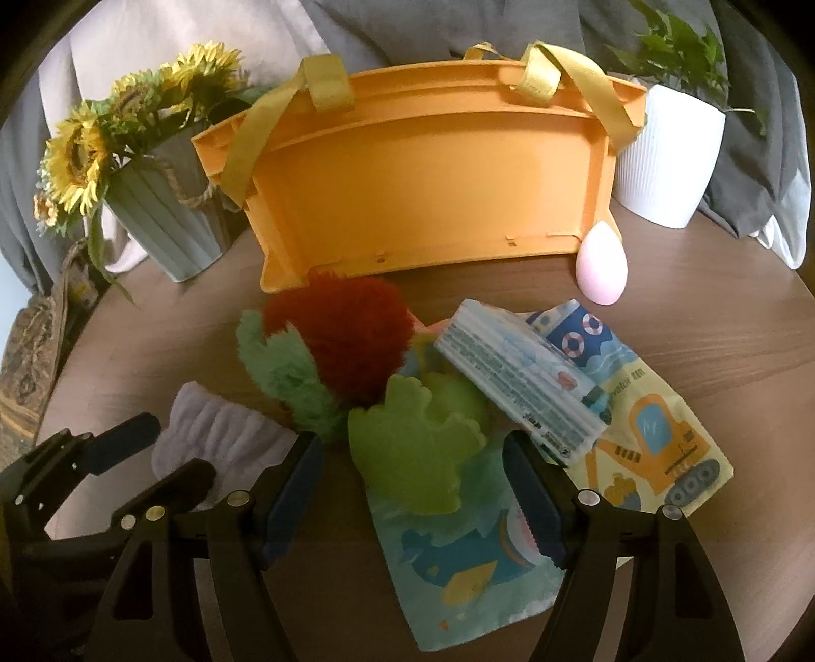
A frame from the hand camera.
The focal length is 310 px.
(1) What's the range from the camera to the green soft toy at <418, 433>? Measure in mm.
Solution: About 109 mm
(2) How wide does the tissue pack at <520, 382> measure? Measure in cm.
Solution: About 2.9 cm
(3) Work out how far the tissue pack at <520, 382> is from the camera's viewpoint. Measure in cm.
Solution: About 10.3 cm
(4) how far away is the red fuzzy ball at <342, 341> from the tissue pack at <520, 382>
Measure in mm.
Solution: About 66 mm
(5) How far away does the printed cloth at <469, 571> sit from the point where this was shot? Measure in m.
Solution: About 0.101 m
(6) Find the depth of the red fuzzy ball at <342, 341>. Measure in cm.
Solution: About 11.6 cm
